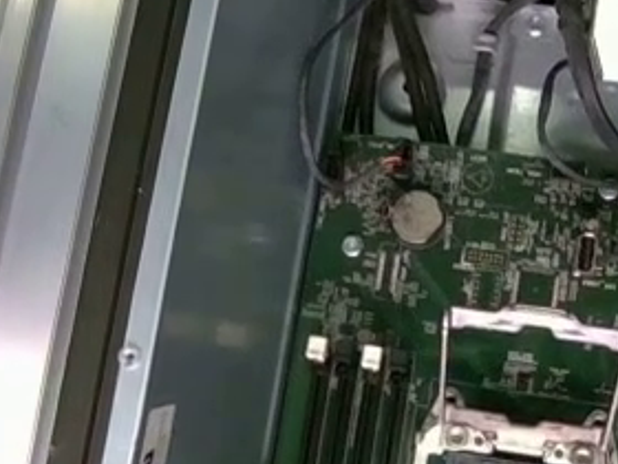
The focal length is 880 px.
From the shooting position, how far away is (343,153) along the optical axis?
346mm

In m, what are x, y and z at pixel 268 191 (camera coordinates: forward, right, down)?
(0.288, -0.012, -0.013)

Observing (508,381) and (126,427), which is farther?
(508,381)

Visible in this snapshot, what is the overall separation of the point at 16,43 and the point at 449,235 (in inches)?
8.32

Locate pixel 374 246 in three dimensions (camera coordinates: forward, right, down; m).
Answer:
(0.340, 0.026, 0.006)

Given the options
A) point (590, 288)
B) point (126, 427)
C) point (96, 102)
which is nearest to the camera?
point (126, 427)

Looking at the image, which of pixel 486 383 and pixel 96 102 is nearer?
pixel 486 383

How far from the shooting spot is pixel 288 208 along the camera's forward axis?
31.7 cm

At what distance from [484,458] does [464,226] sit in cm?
8.7

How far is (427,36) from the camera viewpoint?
360mm

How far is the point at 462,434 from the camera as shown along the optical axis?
0.318 metres

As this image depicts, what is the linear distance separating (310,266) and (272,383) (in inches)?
1.84

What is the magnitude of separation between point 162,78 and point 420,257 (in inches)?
6.21

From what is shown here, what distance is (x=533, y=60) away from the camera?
34.6 centimetres

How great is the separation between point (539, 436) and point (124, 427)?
168mm

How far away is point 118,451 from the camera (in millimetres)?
196

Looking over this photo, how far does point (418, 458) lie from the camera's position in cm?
32.5

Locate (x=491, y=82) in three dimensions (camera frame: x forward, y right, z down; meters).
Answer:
(0.350, 0.074, -0.061)

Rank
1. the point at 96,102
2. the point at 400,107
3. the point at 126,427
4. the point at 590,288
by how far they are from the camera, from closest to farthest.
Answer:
1. the point at 126,427
2. the point at 590,288
3. the point at 400,107
4. the point at 96,102

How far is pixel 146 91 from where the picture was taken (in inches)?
8.01

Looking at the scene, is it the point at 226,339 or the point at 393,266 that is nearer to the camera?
the point at 226,339

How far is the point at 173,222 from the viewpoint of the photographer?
0.656 feet

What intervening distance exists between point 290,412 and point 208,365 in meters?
0.086
